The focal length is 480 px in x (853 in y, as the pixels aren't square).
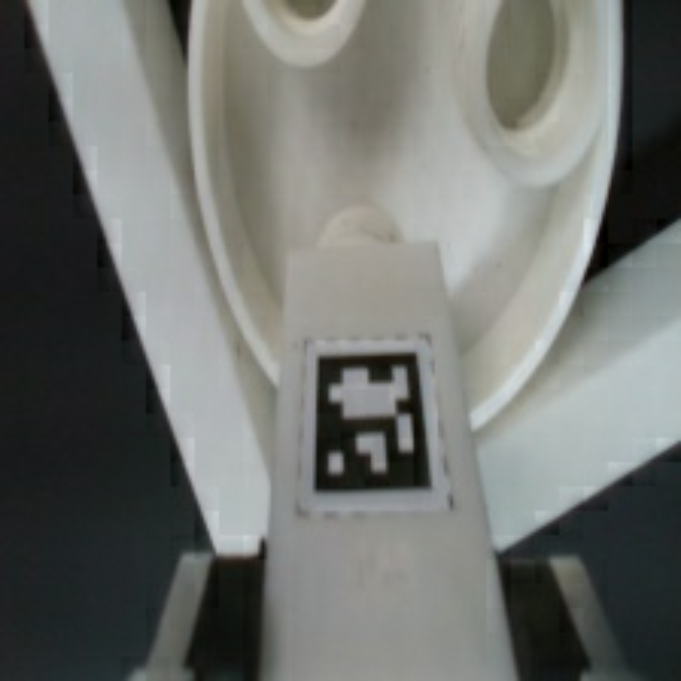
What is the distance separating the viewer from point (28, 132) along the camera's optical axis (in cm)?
14.3

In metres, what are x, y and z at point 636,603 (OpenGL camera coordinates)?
(0.109, -0.056, -0.180)

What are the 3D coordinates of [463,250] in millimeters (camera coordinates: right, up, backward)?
(35, 14, -143)

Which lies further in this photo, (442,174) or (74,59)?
(442,174)

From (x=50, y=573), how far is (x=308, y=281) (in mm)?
137

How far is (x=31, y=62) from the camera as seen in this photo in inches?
5.48

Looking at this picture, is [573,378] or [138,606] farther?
[138,606]

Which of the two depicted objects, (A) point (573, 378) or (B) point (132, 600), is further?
(B) point (132, 600)

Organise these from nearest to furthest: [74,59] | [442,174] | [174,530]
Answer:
[74,59] → [442,174] → [174,530]

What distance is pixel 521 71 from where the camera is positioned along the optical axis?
132mm

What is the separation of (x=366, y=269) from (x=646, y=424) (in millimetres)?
86

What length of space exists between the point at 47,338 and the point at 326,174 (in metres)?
0.096

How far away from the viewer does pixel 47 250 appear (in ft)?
0.492

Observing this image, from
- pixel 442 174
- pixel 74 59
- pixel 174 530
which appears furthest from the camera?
pixel 174 530

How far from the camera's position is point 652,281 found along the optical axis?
0.453 ft

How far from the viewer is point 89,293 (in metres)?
0.153

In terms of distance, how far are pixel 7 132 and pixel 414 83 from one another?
120 millimetres

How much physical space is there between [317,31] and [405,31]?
0.102ft

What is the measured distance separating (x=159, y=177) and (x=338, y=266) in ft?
0.160

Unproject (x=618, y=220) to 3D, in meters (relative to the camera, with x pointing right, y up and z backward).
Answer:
(0.085, 0.020, -0.150)

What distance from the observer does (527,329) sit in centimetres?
13.1

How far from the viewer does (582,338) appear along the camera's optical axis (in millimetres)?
137

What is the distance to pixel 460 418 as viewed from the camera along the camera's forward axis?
0.081 metres
